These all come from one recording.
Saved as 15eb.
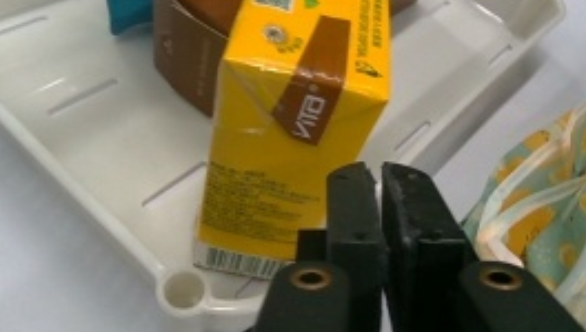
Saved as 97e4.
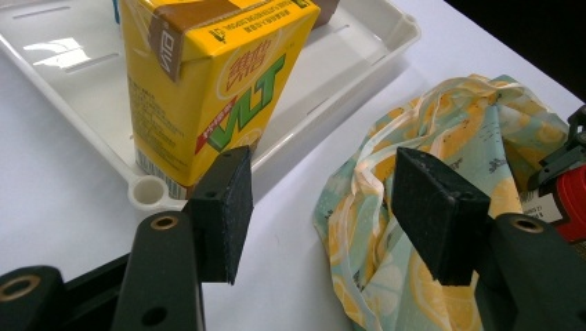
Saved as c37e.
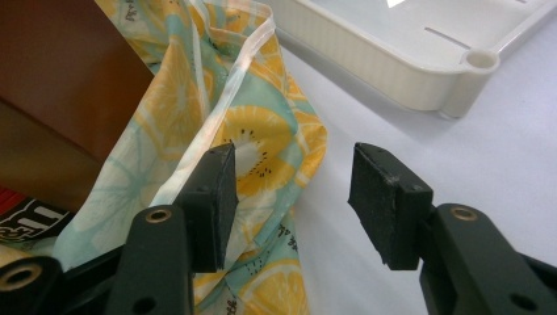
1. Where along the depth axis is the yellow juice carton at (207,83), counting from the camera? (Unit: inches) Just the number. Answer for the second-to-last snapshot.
3.9
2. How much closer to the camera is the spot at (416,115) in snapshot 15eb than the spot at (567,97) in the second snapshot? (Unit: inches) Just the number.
6.1
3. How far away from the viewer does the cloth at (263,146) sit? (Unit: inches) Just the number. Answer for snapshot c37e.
4.3
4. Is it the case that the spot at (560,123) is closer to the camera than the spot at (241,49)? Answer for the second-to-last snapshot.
No
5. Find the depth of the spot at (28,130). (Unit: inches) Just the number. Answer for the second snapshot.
6.6
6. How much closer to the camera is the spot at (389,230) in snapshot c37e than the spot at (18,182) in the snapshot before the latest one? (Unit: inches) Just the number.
3.0
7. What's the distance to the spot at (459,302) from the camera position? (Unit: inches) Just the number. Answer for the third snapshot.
2.1
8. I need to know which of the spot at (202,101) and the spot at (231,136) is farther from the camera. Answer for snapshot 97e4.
spot at (231,136)
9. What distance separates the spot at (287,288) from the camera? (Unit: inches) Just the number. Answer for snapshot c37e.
4.6
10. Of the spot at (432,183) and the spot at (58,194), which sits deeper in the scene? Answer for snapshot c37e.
spot at (432,183)
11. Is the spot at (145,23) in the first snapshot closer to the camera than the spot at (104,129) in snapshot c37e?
No
